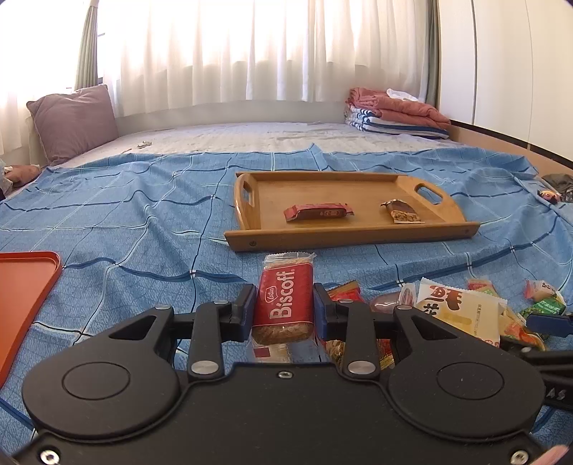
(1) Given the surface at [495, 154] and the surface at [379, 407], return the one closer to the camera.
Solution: The surface at [379, 407]
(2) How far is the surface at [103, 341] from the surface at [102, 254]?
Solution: 26 cm
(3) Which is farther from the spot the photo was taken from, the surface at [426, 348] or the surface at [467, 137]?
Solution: The surface at [467, 137]
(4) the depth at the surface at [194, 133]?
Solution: 122 cm
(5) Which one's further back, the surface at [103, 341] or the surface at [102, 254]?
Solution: The surface at [102, 254]
